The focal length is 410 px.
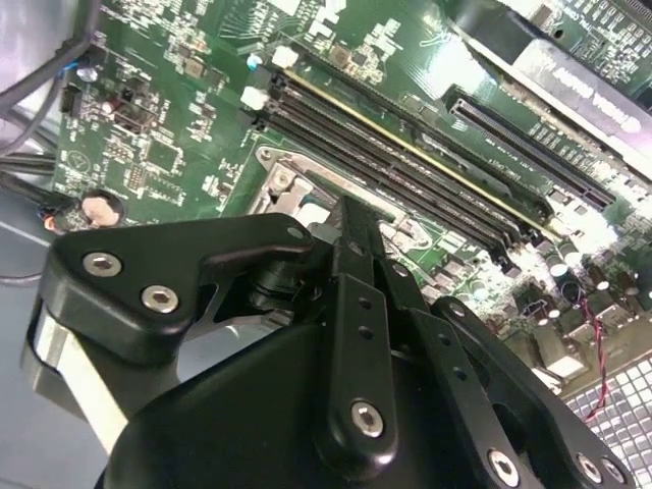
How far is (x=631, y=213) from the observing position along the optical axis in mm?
197

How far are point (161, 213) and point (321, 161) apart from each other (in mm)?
99

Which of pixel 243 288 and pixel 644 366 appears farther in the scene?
pixel 644 366

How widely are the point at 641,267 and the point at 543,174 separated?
85mm

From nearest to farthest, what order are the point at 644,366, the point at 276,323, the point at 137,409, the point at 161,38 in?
the point at 137,409
the point at 276,323
the point at 161,38
the point at 644,366

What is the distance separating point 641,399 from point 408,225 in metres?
0.180

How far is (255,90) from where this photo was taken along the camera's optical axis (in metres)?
0.164

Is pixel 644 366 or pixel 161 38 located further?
pixel 644 366

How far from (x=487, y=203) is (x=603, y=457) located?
13.2cm

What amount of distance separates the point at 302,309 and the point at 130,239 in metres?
0.050

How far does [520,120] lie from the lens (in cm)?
17.6

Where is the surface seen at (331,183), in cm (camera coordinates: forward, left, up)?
(20.3, -0.4, 2.9)

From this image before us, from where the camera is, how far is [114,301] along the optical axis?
0.068 m

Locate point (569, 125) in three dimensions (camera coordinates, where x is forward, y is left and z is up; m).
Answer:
(0.108, -0.066, 0.031)

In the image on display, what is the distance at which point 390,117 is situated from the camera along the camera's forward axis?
175mm

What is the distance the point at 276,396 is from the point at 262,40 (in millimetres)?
150

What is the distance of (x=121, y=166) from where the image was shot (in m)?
0.213

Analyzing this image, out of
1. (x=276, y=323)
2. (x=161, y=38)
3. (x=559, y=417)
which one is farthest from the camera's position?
(x=161, y=38)

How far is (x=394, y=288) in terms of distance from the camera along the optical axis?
0.119 metres

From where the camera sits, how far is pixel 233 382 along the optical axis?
0.069 metres

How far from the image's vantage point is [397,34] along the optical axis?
0.161 metres

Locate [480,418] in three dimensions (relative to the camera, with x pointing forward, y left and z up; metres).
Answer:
(0.075, -0.029, -0.033)

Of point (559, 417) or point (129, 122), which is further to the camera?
point (129, 122)
